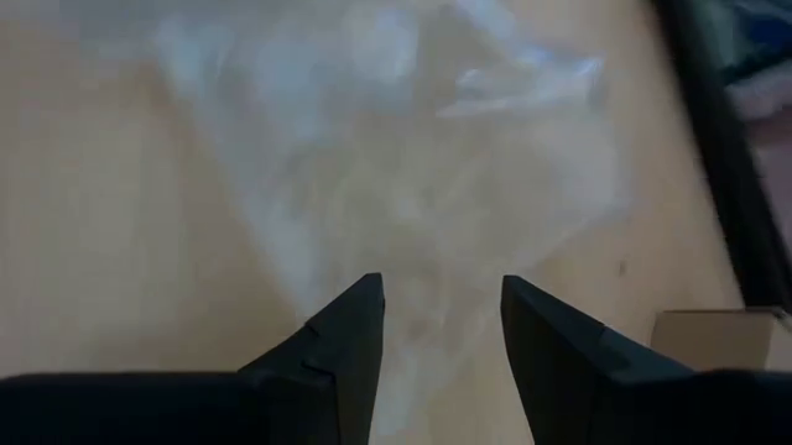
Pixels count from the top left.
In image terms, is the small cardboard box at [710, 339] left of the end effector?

no

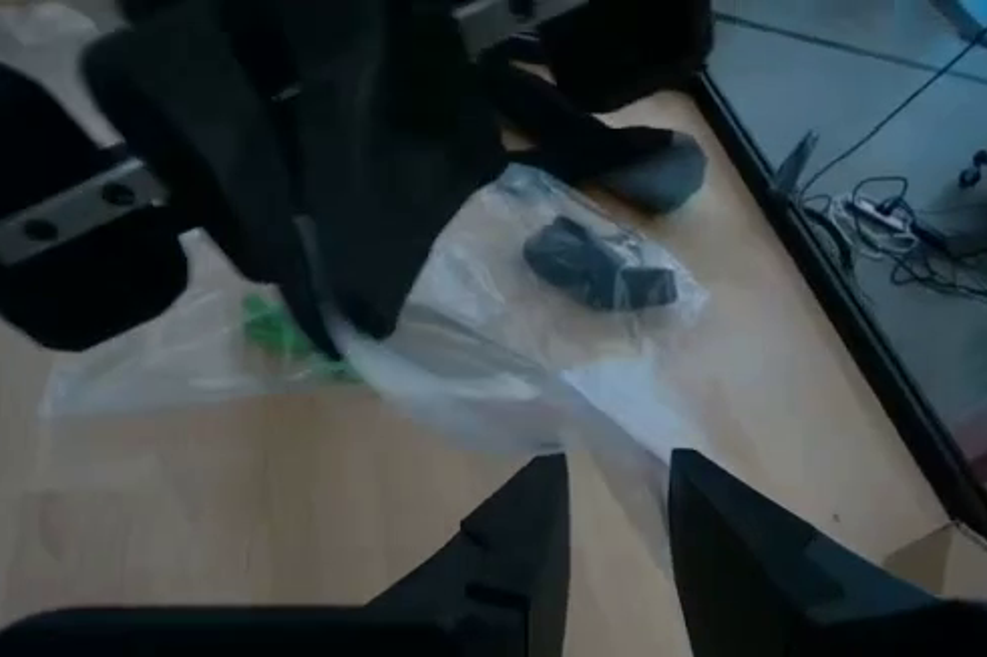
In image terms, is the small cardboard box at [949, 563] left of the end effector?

no

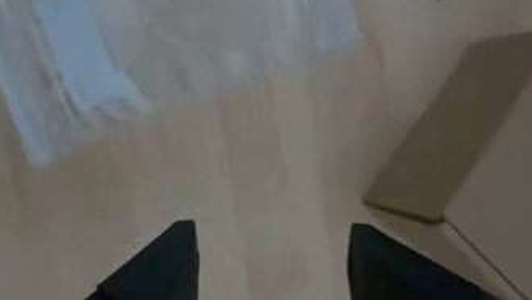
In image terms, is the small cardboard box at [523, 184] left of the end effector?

no

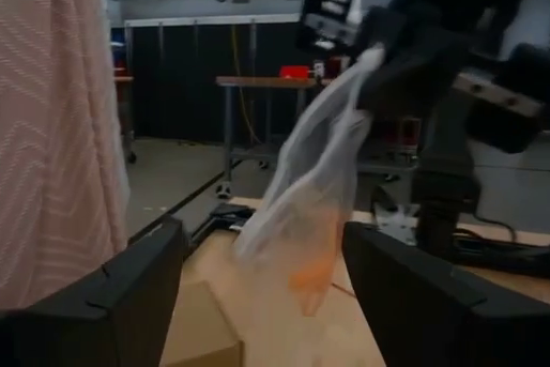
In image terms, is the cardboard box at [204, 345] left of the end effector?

yes

